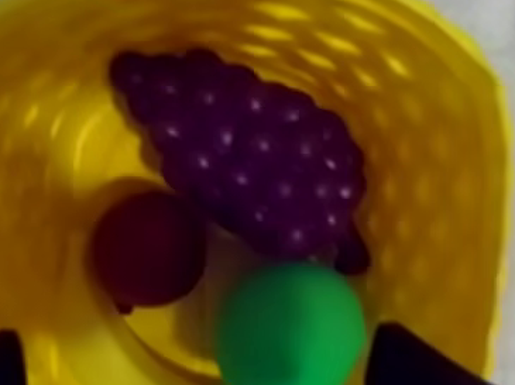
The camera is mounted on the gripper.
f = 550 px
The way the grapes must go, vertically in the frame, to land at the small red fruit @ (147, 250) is down.
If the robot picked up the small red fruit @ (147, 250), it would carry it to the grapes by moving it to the right in the frame.
